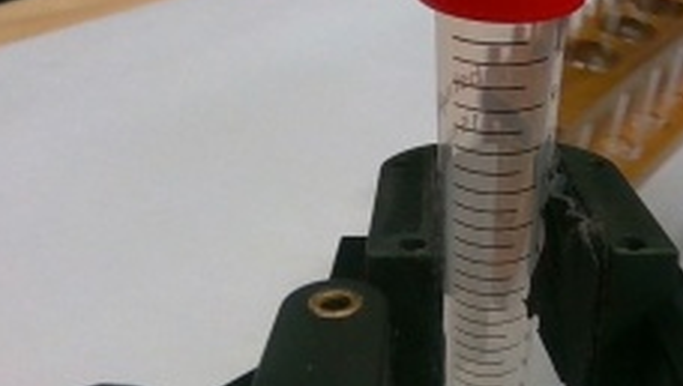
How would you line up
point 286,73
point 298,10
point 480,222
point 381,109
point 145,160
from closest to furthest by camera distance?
1. point 480,222
2. point 145,160
3. point 381,109
4. point 286,73
5. point 298,10

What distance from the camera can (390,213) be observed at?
8.2 cm

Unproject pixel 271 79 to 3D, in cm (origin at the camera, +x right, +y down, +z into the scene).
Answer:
(-3.7, -6.3, 36.5)

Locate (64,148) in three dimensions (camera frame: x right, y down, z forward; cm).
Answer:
(-12.6, -2.1, 32.0)

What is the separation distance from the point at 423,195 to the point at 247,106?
27.2 cm

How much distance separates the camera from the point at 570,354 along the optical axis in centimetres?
7.8

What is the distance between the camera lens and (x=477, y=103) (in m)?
0.072

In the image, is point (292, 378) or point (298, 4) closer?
point (292, 378)

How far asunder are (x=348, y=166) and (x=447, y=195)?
8.81 inches

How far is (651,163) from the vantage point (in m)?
0.289

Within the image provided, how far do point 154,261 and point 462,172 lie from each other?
0.206m

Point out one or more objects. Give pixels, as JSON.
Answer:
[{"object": "wooden rack", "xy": [678, 76]}]

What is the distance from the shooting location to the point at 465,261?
90 mm

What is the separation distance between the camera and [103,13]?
0.464 metres

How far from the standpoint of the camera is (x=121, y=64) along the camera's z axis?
377mm

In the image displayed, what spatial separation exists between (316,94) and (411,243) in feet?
0.938

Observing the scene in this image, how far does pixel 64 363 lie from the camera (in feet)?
0.760

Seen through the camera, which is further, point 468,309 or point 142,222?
point 142,222
